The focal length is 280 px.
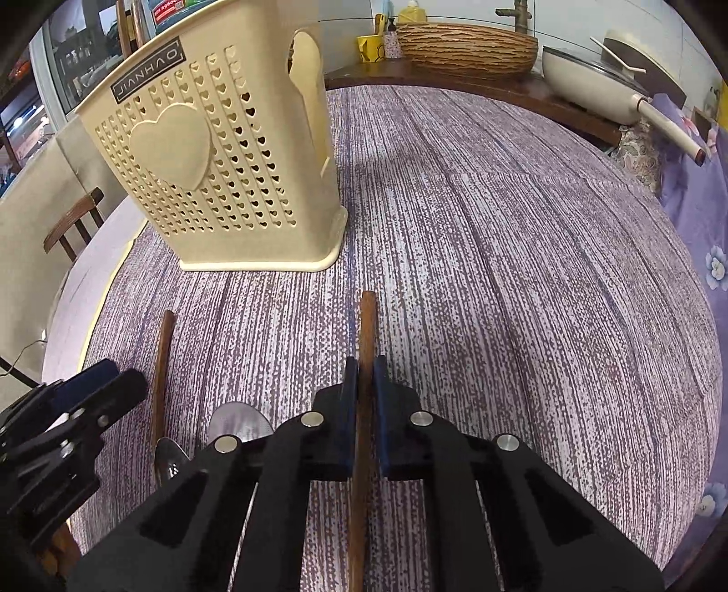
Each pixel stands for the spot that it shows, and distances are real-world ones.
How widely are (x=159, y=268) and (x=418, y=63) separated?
70.7 cm

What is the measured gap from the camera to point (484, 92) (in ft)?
1.427

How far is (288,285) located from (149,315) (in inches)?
4.69

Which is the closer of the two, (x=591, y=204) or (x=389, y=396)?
(x=389, y=396)

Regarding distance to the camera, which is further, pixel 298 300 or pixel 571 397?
pixel 298 300

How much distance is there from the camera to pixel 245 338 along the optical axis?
147mm

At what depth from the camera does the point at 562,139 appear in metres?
0.267

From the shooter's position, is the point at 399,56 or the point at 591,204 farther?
the point at 399,56

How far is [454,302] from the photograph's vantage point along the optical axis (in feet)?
0.479

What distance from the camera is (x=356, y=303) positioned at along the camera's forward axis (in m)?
0.153

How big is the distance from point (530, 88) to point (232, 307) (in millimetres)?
734

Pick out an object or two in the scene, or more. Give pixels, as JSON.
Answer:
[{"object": "woven basket", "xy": [464, 46]}, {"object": "white pan", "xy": [605, 78]}]

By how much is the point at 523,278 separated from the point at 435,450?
0.416 feet

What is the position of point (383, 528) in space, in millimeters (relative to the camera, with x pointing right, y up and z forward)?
(8, -97, 86)

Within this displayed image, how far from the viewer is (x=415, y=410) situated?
82mm

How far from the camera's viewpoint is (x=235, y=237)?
0.508 ft

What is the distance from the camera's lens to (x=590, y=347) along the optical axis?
0.385 ft

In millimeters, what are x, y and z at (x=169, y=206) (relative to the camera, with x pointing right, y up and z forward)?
(-119, 54, 135)
